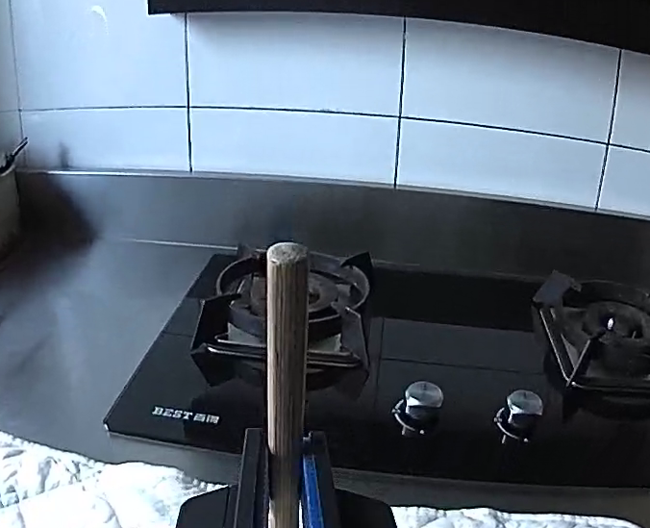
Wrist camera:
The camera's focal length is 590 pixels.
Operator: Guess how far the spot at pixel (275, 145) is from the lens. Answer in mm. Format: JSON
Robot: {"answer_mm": 915}
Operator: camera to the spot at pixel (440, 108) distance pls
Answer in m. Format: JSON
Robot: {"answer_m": 0.854}
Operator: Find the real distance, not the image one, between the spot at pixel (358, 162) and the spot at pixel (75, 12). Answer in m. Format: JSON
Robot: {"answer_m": 0.527}
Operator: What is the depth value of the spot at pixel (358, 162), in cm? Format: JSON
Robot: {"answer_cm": 90.9}
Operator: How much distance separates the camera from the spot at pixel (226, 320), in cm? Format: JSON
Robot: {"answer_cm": 70.1}
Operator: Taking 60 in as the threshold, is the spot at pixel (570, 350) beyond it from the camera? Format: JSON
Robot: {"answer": false}
